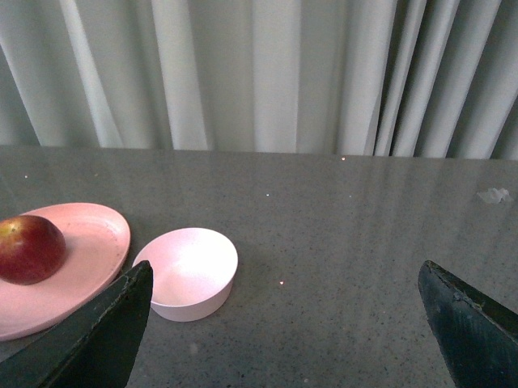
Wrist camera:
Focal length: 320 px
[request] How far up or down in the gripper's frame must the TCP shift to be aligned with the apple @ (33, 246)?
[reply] For the arm to point straight at the apple @ (33, 246), its up/down shift in the gripper's frame is 16.9cm down.
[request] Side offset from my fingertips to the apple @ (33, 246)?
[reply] The TCP must translate sideways to align with the apple @ (33, 246), by 27.4cm left.
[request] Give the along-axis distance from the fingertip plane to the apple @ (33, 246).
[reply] The apple @ (33, 246) lies ahead of the gripper tips, along the gripper axis, by 22.0cm.
